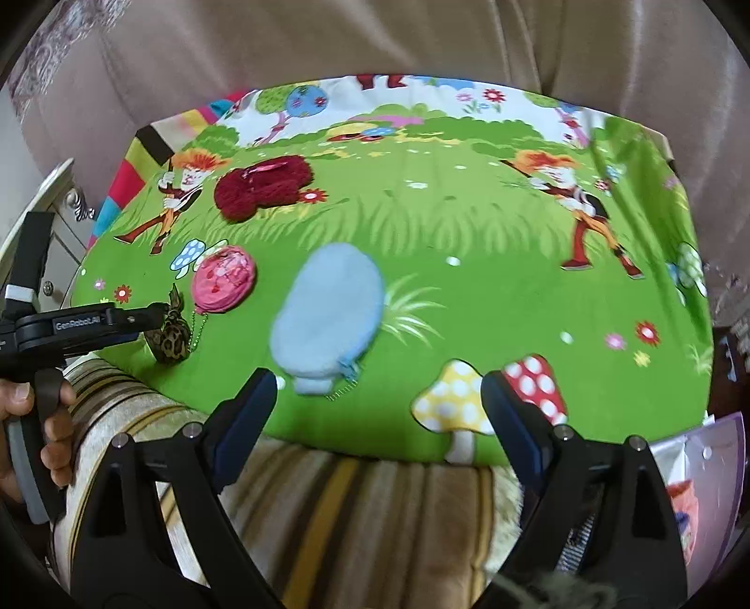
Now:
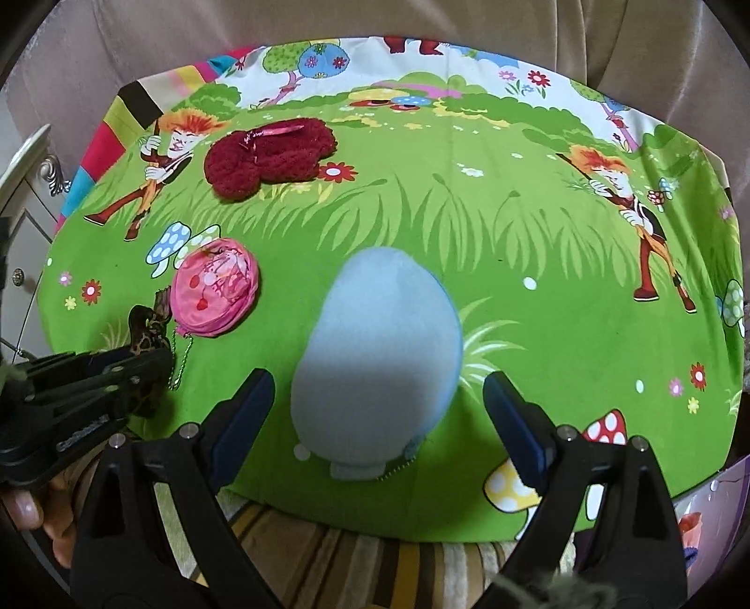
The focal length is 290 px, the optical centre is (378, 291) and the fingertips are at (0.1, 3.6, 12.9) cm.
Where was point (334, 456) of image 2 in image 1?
[296, 372]
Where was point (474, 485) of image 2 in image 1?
[402, 407]
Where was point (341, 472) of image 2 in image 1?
[301, 386]
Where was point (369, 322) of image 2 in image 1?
[322, 288]
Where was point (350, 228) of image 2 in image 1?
[320, 234]
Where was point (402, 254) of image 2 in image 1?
[349, 245]
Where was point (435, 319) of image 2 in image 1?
[365, 282]
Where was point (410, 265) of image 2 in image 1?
[353, 251]
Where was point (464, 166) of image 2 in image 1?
[411, 181]
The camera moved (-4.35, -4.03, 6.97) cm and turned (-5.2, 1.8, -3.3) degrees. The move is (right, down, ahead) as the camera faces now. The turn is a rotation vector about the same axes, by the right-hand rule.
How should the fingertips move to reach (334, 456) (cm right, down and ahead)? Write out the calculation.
Same point in image 1: (296, 372)
Lens distortion: too large to triangulate
Estimated depth ~ 11.0 cm
Right of the camera ~ -1.9 cm
Down from the camera ~ 7.2 cm
Offset = (right, down, depth) - fingertips = (-1.9, 7.2, 11.0) - (0.1, 3.6, 12.9) = (-2.0, 3.6, -1.9) cm
Between the fingers? no
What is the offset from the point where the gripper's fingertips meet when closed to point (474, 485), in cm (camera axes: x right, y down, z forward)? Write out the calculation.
Same point in image 1: (402, 407)
Lens distortion: too large to triangulate
Estimated depth ~ 12.0 cm
Right of the camera ~ 5.0 cm
Down from the camera ~ 10.1 cm
Offset = (right, down, depth) - fingertips = (5.0, 10.1, 12.0) - (0.1, 3.6, 12.9) = (4.9, 6.5, -0.9) cm
Between the fingers? no
